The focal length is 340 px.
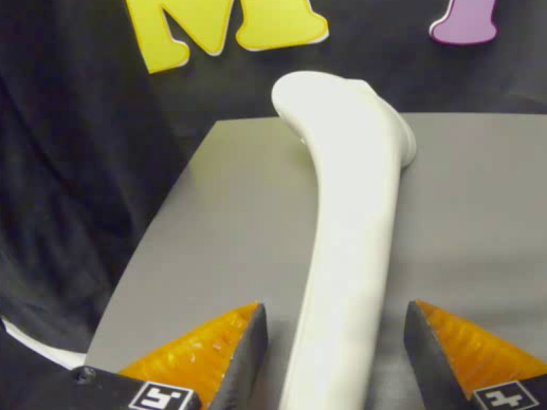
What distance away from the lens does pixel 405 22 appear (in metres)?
0.517

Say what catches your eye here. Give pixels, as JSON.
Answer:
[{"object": "black garment", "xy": [13, 138]}, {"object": "white garment steamer", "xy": [341, 235]}]

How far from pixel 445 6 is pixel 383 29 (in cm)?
13.7

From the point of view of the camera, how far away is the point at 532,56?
0.493 meters

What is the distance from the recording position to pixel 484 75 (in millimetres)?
567

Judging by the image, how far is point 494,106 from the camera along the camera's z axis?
61.5cm

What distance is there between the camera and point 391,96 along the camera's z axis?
0.656 m

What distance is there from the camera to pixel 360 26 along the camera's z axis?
1.782 feet

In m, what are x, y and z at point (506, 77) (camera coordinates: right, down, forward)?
(0.487, -0.310, 0.553)

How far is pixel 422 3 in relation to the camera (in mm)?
477

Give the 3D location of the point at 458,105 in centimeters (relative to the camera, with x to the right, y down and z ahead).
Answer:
(40.0, -25.0, 63.7)

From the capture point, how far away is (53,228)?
21.7 cm
